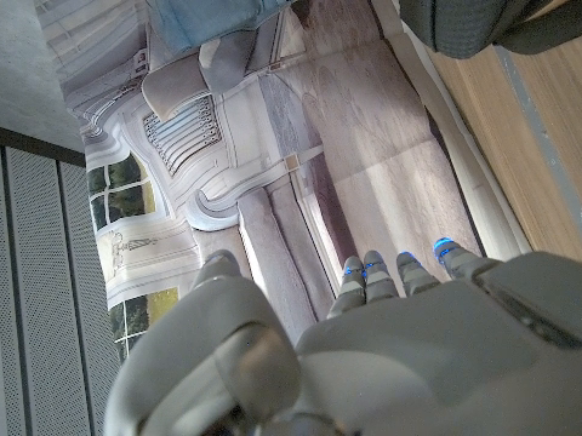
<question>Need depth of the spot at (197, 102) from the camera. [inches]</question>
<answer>Roughly 23 inches.</answer>
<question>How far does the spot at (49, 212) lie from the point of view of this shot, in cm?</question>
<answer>Its depth is about 125 centimetres.</answer>
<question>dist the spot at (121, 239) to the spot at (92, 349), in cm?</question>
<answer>Somewhere around 78 centimetres.</answer>
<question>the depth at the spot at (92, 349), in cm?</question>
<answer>The camera is 117 centimetres from the spot at (92, 349).</answer>
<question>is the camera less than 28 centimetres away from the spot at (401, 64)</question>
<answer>no</answer>
